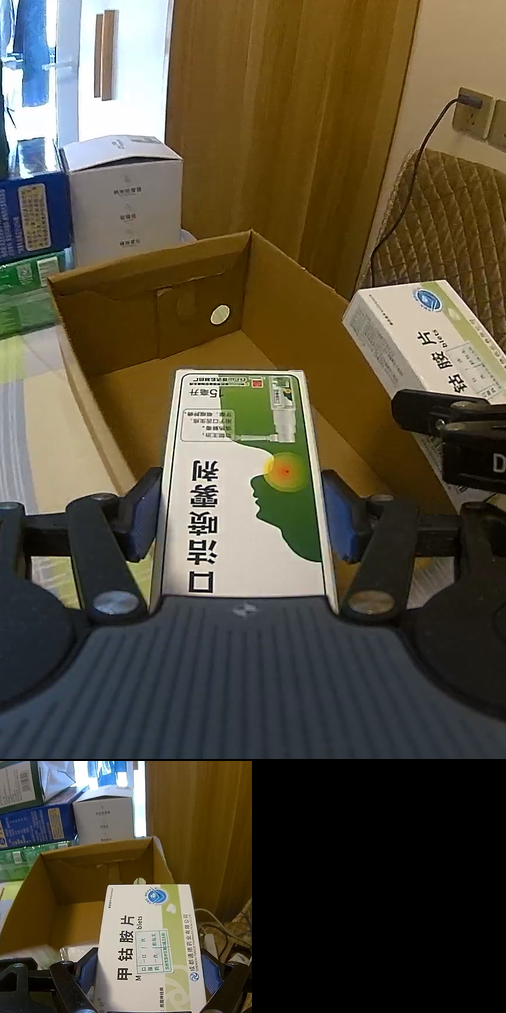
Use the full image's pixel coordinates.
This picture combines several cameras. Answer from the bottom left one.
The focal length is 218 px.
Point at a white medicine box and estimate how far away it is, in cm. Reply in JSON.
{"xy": [149, 946], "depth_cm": 13.3}
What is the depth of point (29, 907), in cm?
29.2
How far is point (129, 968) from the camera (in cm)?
12.4
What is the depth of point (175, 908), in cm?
15.2
